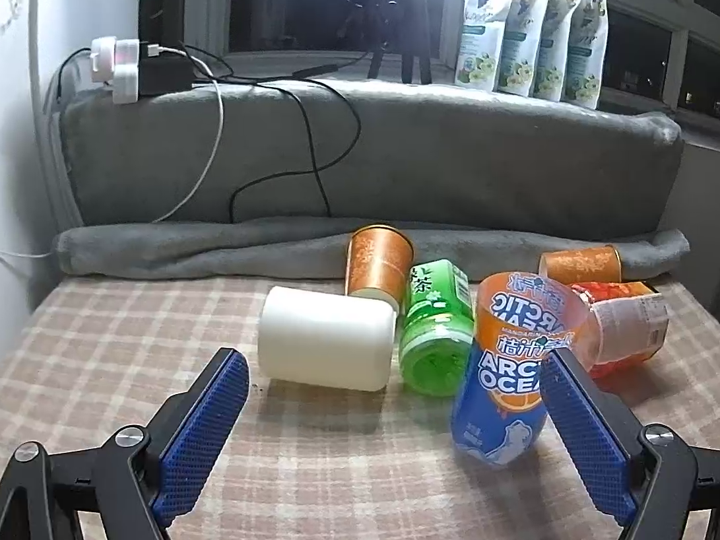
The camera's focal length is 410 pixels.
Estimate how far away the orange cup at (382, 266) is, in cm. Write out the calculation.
Real span ≈ 6.1 cm
Opposite edges: (347, 258), (409, 273)
Span in the image = √((409 − 347)² + (273 − 258)²) = 64 px
Depth = focal length × real span / span in the image = 410 × 6.1 / 64 = 39.1 cm
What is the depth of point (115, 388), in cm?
26.3
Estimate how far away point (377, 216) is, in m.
0.468
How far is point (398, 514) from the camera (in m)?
0.211
